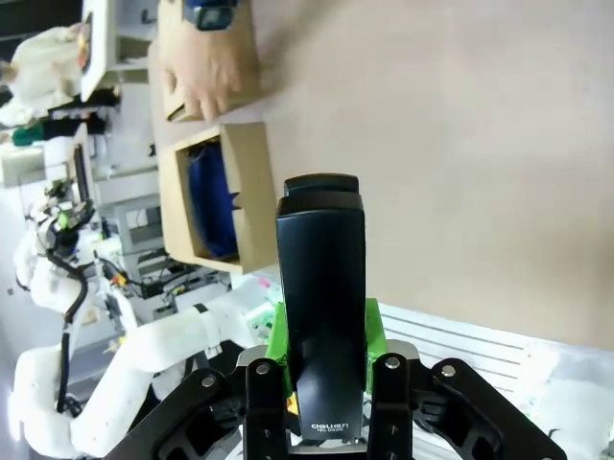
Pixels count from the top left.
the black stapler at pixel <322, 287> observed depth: 11.0 centimetres
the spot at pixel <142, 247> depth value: 216.4 centimetres
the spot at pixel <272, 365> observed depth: 10.6 centimetres
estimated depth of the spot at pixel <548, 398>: 38.2 centimetres
